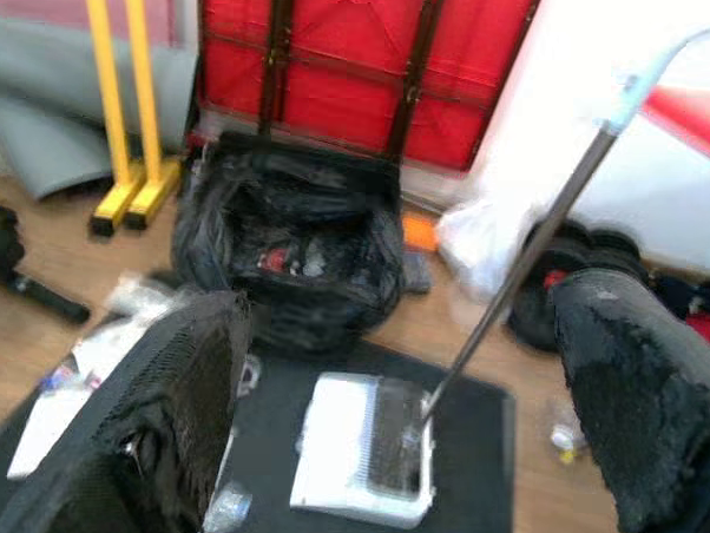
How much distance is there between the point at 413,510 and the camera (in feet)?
2.697

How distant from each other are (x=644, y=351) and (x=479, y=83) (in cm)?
132.4

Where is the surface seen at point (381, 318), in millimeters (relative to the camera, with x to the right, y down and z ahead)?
(55, 108, 996)

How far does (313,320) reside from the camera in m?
1.009

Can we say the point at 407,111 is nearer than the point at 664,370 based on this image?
No

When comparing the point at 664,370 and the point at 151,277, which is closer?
the point at 664,370

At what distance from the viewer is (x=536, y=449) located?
1.030 metres

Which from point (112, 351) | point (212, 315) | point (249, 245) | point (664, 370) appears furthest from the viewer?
point (249, 245)

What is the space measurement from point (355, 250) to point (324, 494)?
1.825ft

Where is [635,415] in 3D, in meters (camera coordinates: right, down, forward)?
(0.043, 0.023, 0.075)

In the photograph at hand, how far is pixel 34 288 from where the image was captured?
3.329 ft

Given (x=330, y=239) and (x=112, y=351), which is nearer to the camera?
(x=112, y=351)

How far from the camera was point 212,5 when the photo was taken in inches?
49.59

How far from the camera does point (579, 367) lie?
0.092m

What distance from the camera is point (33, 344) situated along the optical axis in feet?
3.185

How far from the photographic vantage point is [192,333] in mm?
80

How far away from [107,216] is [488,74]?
3.442 ft

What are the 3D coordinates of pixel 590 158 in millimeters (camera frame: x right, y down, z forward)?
(247, -113, 507)

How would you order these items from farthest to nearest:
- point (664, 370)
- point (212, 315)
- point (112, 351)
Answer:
point (112, 351), point (212, 315), point (664, 370)

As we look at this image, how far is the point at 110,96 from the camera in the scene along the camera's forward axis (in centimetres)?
114.7

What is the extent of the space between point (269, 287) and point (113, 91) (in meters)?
0.639

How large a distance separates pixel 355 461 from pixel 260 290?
377 millimetres

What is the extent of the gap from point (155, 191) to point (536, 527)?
3.999ft
